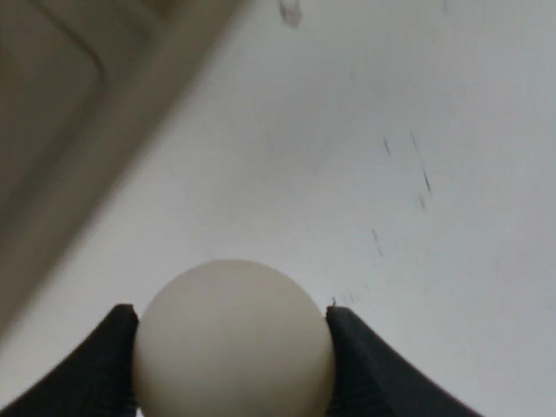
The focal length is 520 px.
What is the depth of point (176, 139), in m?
0.256
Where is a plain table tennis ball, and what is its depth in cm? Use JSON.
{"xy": [234, 349], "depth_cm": 9.2}
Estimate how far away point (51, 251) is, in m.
0.245
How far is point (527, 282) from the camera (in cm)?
24.0
